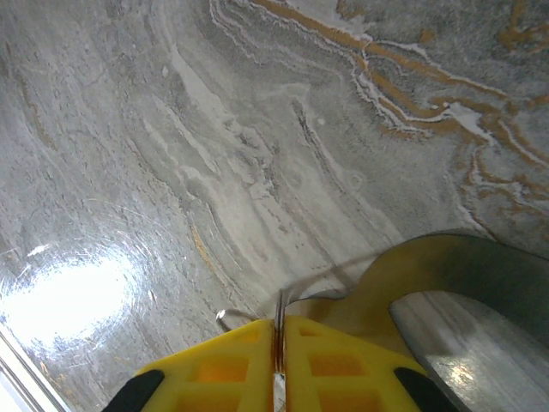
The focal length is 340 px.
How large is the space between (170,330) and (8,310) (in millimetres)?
154

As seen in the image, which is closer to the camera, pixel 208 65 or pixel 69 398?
pixel 208 65

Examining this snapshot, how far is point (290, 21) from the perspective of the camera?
0.264 ft

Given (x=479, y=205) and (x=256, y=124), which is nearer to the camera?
(x=479, y=205)

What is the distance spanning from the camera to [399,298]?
0.282 feet

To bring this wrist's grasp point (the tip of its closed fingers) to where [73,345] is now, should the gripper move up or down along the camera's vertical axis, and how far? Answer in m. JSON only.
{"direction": "down", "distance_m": 0.042}

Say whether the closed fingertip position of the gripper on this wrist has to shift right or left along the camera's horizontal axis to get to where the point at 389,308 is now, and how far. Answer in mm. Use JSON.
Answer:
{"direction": "right", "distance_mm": 29}

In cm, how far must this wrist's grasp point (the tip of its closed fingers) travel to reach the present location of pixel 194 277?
4.3

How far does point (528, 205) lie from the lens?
6.8cm

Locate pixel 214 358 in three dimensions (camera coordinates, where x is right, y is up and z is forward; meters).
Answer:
(-0.013, -0.033, 0.072)

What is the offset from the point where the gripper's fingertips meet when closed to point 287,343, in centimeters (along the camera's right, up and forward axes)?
(0.2, 0.5, -1.9)

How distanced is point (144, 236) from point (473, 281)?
0.110 m

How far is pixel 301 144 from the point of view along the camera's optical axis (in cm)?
8.8

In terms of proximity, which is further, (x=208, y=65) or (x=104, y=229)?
(x=104, y=229)

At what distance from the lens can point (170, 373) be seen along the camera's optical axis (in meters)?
0.064

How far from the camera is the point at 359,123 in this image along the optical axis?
0.079 metres

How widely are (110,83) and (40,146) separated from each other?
58 millimetres

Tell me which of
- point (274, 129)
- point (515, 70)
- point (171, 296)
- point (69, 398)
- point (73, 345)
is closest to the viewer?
point (515, 70)

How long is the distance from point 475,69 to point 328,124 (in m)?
0.032

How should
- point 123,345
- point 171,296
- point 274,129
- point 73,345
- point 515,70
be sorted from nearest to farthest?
point 515,70, point 274,129, point 171,296, point 123,345, point 73,345

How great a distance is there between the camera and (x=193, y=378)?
0.064 metres

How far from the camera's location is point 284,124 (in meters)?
0.089

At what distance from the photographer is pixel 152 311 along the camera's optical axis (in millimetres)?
140

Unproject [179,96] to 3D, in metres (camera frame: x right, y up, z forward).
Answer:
(-0.029, 0.034, 0.103)

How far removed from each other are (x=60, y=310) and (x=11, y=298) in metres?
0.057

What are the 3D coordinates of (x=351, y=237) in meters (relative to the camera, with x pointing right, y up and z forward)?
(0.020, -0.008, 0.088)

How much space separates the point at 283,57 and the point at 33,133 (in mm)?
127
